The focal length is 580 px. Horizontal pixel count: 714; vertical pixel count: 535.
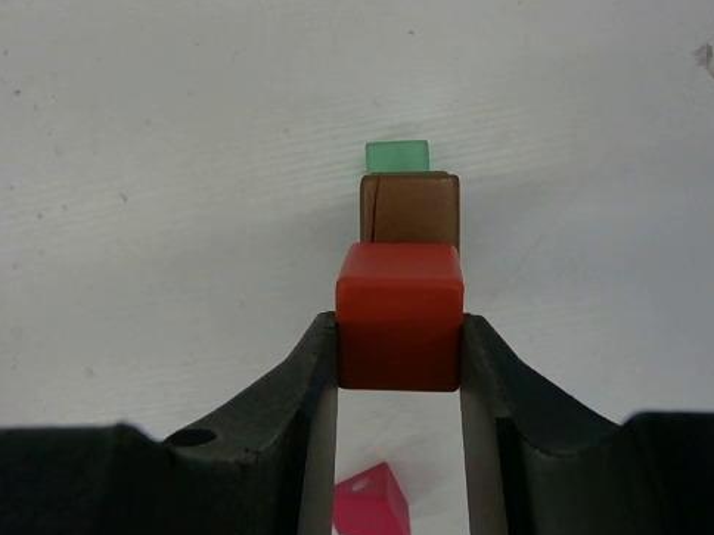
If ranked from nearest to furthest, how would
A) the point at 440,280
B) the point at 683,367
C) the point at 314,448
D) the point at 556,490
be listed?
the point at 556,490, the point at 314,448, the point at 440,280, the point at 683,367

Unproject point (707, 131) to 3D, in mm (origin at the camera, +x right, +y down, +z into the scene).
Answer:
(187, -72, 290)

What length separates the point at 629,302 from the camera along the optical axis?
30.3 centimetres

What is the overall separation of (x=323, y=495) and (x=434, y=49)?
254mm

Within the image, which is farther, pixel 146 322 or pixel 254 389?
pixel 146 322

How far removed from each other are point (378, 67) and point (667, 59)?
15.3 cm

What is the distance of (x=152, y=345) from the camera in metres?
0.315

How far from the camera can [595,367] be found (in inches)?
12.14

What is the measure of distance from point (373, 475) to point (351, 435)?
0.024 metres

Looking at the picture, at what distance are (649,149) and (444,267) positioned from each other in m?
0.213

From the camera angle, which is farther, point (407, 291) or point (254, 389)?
point (407, 291)

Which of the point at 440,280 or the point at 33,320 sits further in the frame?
the point at 33,320

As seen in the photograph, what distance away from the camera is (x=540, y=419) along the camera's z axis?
0.258ft

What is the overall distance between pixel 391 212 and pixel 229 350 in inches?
6.96

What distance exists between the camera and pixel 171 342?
0.315 meters

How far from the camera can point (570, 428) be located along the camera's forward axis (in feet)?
0.241

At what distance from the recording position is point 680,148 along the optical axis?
292 mm

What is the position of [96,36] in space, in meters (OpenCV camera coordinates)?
(-0.130, -0.116, 0.296)

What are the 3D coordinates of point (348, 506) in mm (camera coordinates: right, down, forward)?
(-4, 122, 303)

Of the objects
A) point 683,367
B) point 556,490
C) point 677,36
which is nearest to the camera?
point 556,490

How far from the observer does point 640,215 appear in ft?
0.974

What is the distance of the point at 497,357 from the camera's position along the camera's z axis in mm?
105

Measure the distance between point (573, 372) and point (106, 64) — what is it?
29.1 cm
